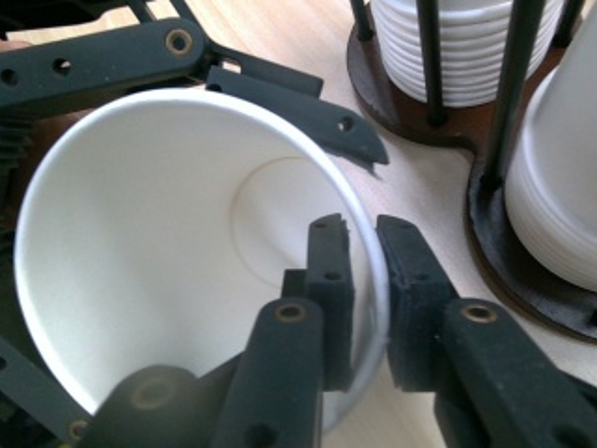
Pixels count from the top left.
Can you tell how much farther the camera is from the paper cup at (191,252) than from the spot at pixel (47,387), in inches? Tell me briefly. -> Close to 0.9 inches.
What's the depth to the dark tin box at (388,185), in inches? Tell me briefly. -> The camera can't see the dark tin box from here.
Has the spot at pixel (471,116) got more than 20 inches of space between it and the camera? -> nope
